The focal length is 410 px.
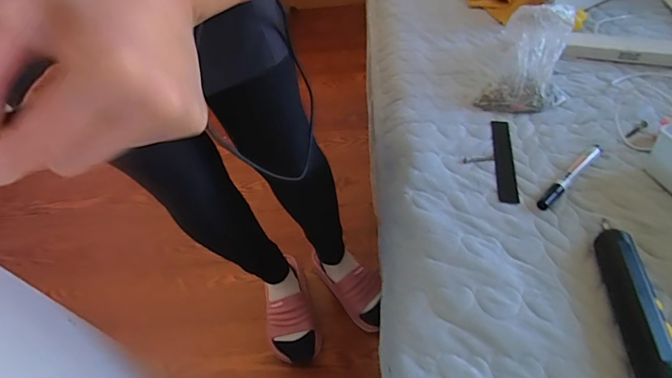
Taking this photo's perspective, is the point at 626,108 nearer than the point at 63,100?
No

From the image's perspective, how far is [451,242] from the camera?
1.373 ft

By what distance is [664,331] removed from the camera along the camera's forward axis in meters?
0.308

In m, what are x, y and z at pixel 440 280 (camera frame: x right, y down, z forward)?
(0.104, 0.090, 0.395)

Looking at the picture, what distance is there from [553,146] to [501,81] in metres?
0.139

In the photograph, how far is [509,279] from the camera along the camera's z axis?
15.02 inches

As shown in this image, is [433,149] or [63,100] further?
[433,149]

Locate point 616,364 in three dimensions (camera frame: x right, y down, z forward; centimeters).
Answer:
(23.4, 14.6, 32.1)

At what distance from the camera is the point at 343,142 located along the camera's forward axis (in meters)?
1.220

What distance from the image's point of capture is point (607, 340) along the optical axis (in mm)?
334

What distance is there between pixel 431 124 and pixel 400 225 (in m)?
0.176

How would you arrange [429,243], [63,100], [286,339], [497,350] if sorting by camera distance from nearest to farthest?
[63,100] < [497,350] < [429,243] < [286,339]

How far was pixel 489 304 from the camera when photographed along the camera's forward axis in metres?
0.367

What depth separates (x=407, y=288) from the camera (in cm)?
40.4

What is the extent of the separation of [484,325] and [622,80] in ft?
1.590

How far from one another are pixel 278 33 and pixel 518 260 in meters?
0.373

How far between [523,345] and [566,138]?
30.4 cm

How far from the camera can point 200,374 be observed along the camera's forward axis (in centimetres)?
84.1

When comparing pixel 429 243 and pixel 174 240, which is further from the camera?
pixel 174 240

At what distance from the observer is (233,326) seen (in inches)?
35.37

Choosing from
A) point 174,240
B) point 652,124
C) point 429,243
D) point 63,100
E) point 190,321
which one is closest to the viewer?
point 63,100

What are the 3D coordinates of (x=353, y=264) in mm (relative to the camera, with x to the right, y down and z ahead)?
(40, 160, 874)

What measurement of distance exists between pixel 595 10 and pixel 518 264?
0.634 m
